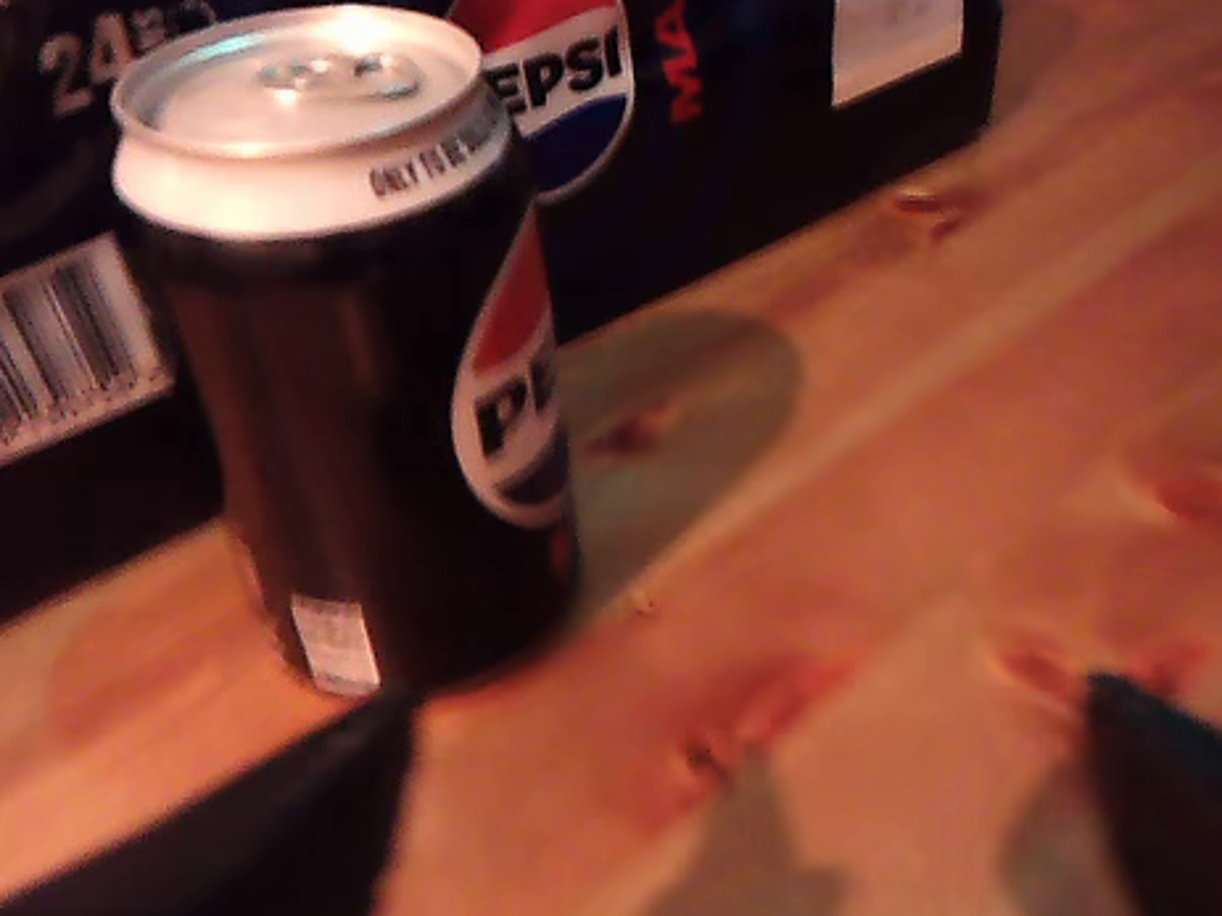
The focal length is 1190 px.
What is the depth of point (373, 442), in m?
0.185
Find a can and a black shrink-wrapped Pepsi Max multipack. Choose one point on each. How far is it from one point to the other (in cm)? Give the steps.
Can: pixel (320, 167), depth ≈ 16.4 cm
Black shrink-wrapped Pepsi Max multipack: pixel (729, 9), depth ≈ 31.3 cm
Gap in the image plane ≈ 9.7 cm
Depth gap = 31.3 - 16.4 = 14.9 cm
Straight-line distance = sqrt(gap in the image plane^2 + depth gap^2) = sqrt(9.7^2 + 14.9^2) = 17.8 cm
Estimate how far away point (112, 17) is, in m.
0.218
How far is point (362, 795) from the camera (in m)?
0.115
